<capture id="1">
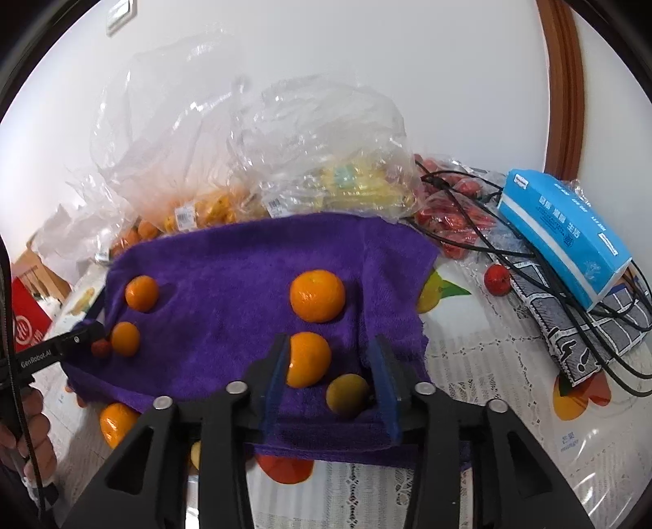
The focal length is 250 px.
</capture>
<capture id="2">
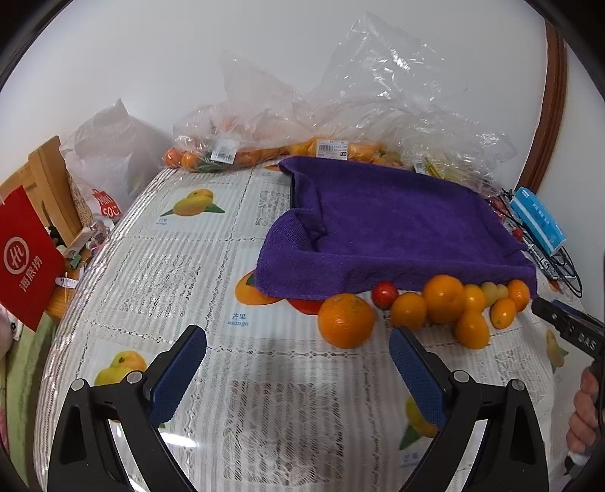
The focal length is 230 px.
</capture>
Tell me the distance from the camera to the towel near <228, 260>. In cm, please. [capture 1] 27 cm
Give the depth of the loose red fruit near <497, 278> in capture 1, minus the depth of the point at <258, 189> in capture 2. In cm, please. -13 cm
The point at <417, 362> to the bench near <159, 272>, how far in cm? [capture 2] 23 cm
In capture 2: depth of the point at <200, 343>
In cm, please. 10 cm
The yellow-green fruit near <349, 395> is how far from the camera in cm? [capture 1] 12 cm
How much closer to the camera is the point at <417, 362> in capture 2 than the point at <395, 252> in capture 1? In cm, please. 13 cm
